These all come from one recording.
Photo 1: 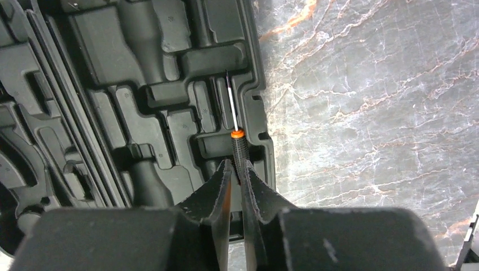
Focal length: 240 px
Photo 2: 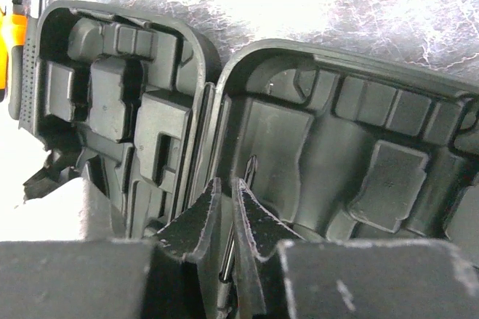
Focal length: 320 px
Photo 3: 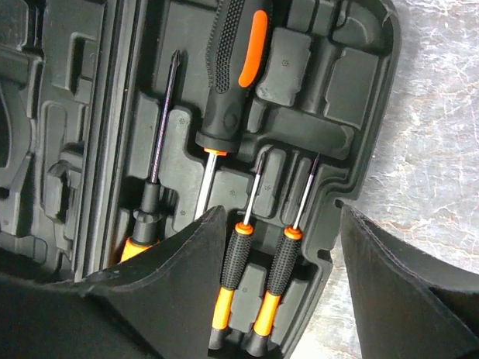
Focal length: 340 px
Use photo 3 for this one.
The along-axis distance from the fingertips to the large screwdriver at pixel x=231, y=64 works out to 78 mm.
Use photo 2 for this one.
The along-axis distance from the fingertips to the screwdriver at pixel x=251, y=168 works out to 11 mm.
